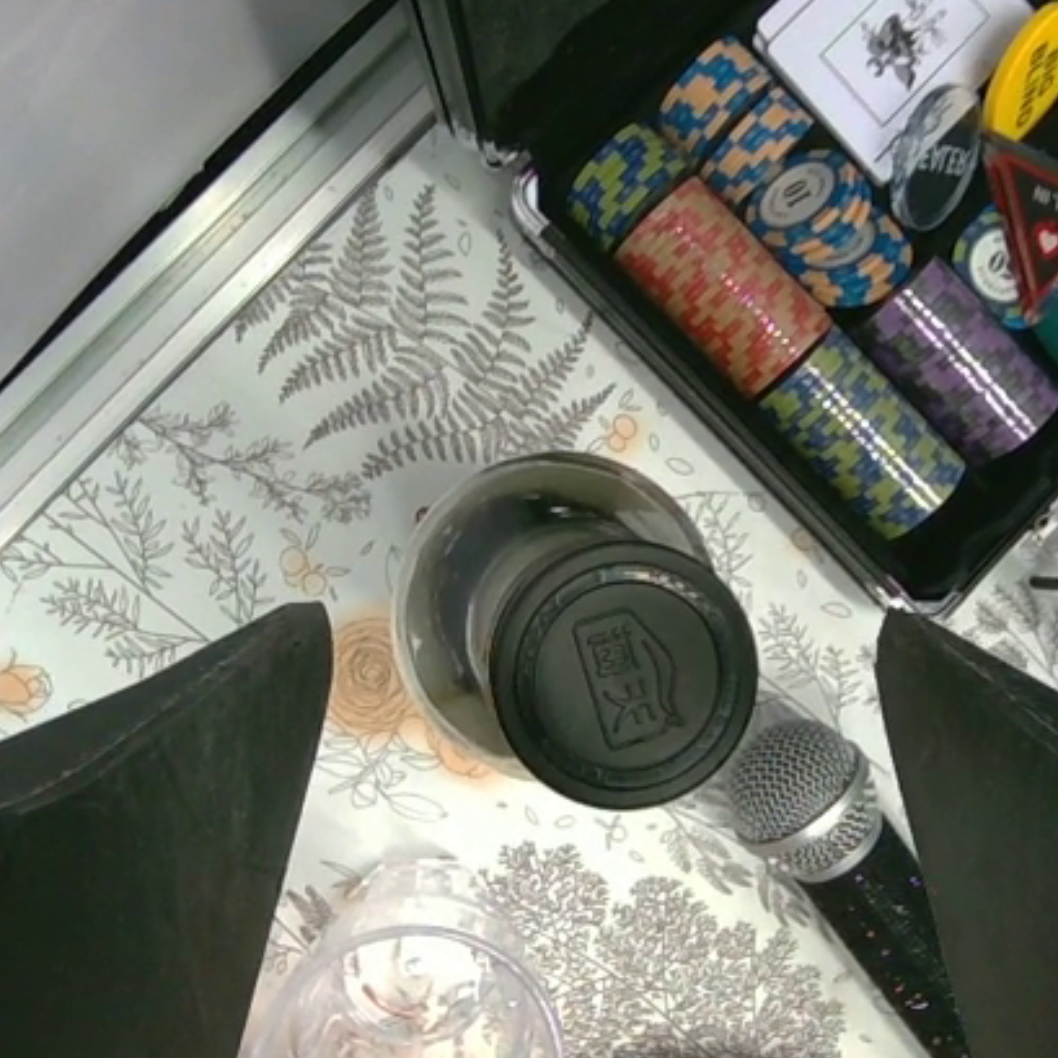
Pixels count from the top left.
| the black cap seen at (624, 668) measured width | 3.1 cm |
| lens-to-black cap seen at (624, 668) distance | 11.5 cm |
